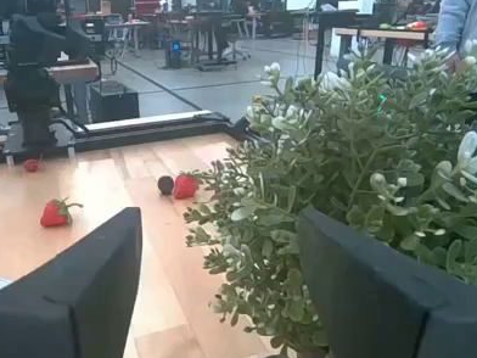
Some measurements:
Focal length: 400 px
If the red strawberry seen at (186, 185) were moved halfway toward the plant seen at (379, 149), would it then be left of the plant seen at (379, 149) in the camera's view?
yes

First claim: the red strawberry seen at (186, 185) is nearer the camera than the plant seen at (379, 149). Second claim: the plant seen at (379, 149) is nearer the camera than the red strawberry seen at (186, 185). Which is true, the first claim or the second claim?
the second claim

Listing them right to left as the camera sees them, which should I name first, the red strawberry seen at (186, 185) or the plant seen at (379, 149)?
the plant

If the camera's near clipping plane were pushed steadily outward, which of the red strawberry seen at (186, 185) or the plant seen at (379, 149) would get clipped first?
the plant

